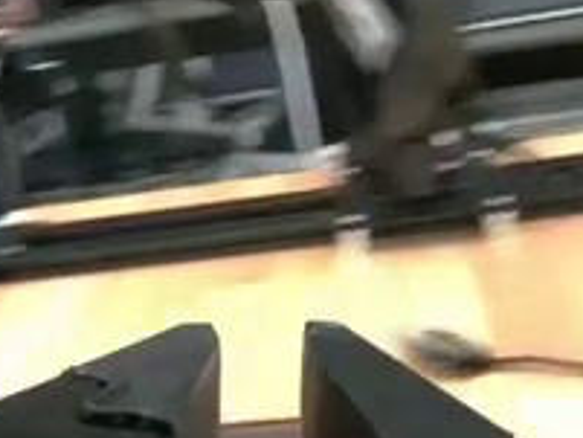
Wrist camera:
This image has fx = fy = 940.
Okay, the spot at (509, 268) versus the spot at (247, 207): which one's closer to the camera? spot at (509, 268)
How much distance lies between the spot at (407, 401) and the spot at (509, 268), point to point (inches)? Leave out the unit. 23.3
How much distance separates the camera from the spot at (381, 303) (inches)? Leave out the unit. 25.5
Any idea how far the spot at (381, 303) is from the spot at (253, 239) (inches)? Leave out the unit. 5.7
Please tell me the depth of the spot at (123, 111) as seen from the camera. Answer in inches. Leave out the unit. 117.1
Depth comparison between the spot at (253, 239) and the spot at (407, 401): which is farther? spot at (253, 239)
